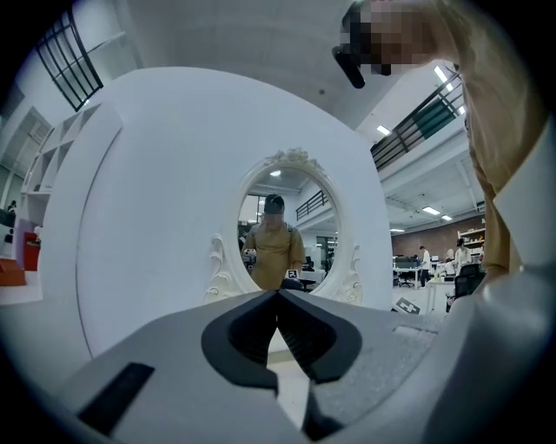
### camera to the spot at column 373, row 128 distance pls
336.5cm.

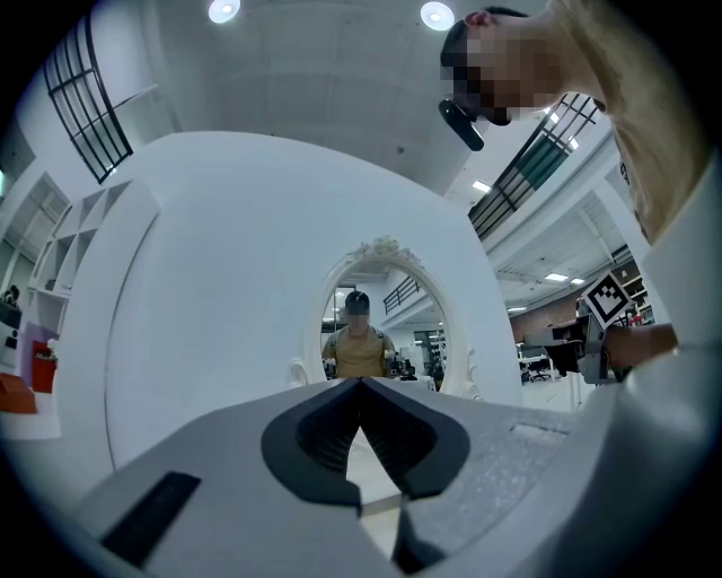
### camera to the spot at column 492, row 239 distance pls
245.7cm.

